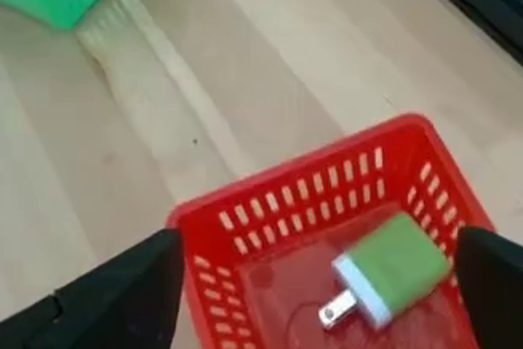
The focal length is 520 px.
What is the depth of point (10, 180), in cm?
29.0
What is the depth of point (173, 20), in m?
0.323
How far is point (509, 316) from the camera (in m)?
0.087
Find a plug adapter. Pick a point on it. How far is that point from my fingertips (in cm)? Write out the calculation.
Where the fingertips would meet: at (329, 252), depth ≈ 10.9 cm
Plug adapter: at (387, 271), depth ≈ 21.1 cm
Ahead = object depth − fingertip depth = 21.1 − 10.9 = 10.2 cm
Right of the fingertips ≈ 3.4 cm
Down from the fingertips ≈ 2.5 cm
Total distance = √(ahead² + right² + down²) = √(10.2² + 3.4² + 2.5²) = 11.0 cm
